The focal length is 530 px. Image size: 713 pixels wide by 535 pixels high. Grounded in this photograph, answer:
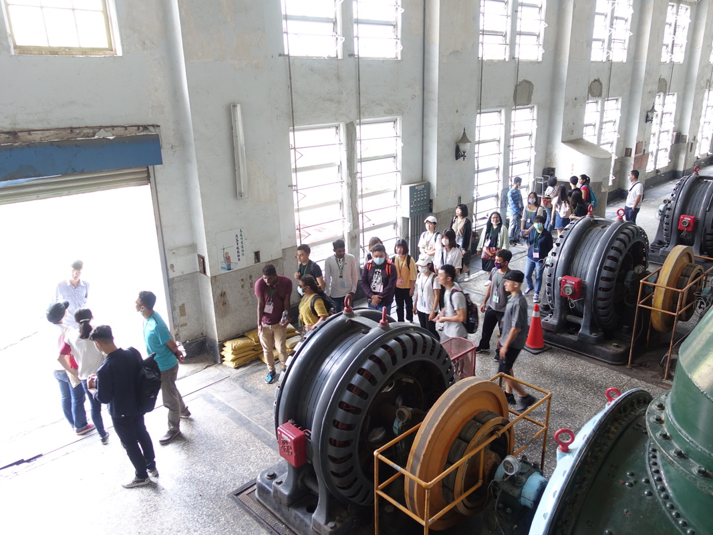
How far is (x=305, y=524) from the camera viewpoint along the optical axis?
4552mm

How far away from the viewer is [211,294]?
7617 millimetres

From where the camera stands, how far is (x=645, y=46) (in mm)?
16495

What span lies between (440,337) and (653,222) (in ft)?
33.4

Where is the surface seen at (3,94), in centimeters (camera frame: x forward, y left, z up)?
(567, 373, 182)

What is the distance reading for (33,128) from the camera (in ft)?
19.4

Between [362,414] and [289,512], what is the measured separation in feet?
4.42

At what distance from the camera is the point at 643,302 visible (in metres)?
7.58

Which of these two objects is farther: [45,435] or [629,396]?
[45,435]

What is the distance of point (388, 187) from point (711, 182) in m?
6.15

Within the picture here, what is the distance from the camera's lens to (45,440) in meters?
6.19

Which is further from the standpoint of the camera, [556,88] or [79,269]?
[556,88]

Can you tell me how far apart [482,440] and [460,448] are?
0.56ft

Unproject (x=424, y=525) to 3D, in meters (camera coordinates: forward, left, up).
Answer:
(3.51, -0.45, -1.71)

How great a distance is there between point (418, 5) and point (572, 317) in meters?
6.30

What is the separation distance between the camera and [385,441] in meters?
4.40

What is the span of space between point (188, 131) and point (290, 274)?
9.02 ft

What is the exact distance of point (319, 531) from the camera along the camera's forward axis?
14.5 feet

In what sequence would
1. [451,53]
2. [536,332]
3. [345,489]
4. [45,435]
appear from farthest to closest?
[451,53]
[536,332]
[45,435]
[345,489]

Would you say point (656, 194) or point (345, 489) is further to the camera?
point (656, 194)

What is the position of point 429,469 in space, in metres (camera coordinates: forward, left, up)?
(3.57, -0.49, -1.36)

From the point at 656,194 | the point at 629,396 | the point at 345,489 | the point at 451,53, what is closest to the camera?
the point at 629,396

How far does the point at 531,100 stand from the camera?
13189 mm
